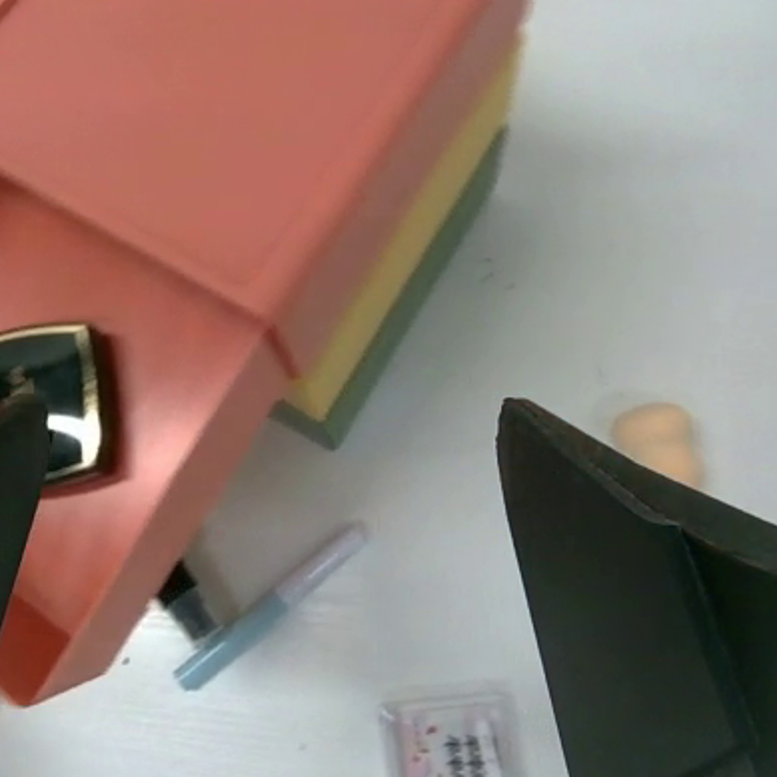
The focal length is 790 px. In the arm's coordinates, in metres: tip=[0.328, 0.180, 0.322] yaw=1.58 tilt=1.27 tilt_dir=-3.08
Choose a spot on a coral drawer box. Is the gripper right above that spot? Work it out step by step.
Coral drawer box: pixel (172, 142)
Where the gripper would land: (385, 561)
Gap right in the picture ≈ -0.055 m
Gap up in the picture ≈ 0.126 m
Picture right, in the arm's axes = (cos(yaw), sin(yaw)) = (cos(1.58), sin(1.58)) = (-0.009, 1.000)
Picture up, in the arm's axes = (-sin(yaw), cos(yaw)) = (-1.000, -0.009)
Move = gap right * picture right + gap up * picture up = -0.055 * (-0.009, 1.000) + 0.126 * (-1.000, -0.009) = (-0.126, -0.056) m
Target = tip + move = (0.328, 0.180) + (-0.126, -0.056) = (0.202, 0.124) m
Distance to move = sqrt((-0.126)^2 + (-0.056)^2) = 0.138 m
Lined up (within 0.02 m)? 0.138 >= 0.02, so no
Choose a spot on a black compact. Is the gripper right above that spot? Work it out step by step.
Black compact: pixel (56, 362)
Where the gripper would land: (385, 561)
Gap right in the picture ≈ -0.118 m
Gap up in the picture ≈ 0.065 m
Picture right, in the arm's axes = (cos(yaw), sin(yaw)) = (cos(1.58), sin(1.58)) = (-0.009, 1.000)
Picture up, in the arm's axes = (-sin(yaw), cos(yaw)) = (-1.000, -0.009)
Move = gap right * picture right + gap up * picture up = -0.118 * (-0.009, 1.000) + 0.065 * (-1.000, -0.009) = (-0.064, -0.119) m
Target = tip + move = (0.328, 0.180) + (-0.064, -0.119) = (0.264, 0.061) m
Distance to move = sqrt((-0.064)^2 + (-0.119)^2) = 0.135 m
Lined up (within 0.02 m)? 0.135 >= 0.02, so no
